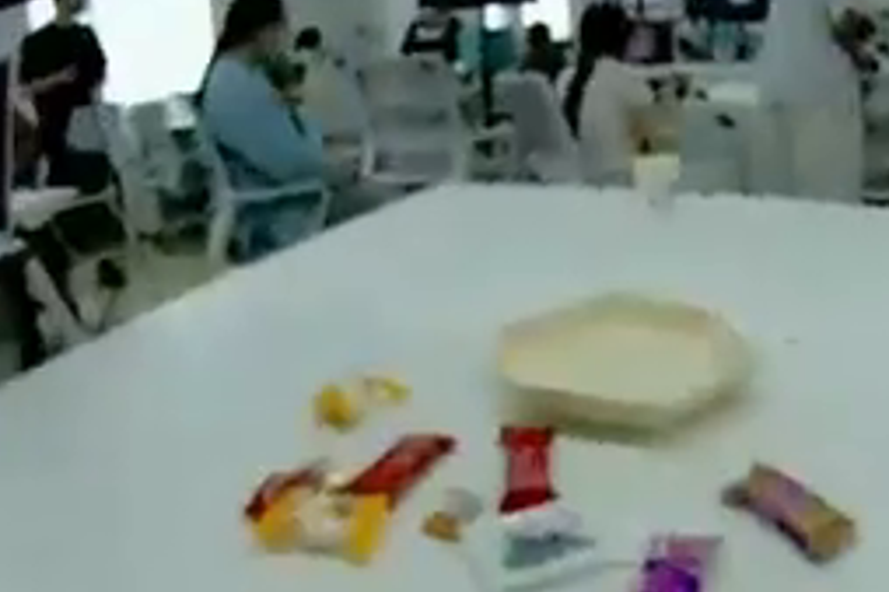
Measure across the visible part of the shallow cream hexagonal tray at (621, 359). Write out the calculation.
True size ≈ 20.2 cm
Edges: (498, 364), (750, 364)
Size in pixels = 750 - 498 = 252 px
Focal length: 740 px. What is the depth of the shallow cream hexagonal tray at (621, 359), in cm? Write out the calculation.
Depth = focal length * true size / size in pixels = 740 * 20.2 / 252 = 59.3 cm
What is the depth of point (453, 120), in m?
2.752
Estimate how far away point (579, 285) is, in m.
0.825
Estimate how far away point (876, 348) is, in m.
0.628
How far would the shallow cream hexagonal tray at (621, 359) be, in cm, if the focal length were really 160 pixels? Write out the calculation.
Depth = focal length * true size / size in pixels = 160 * 20.2 / 252 = 12.8 cm
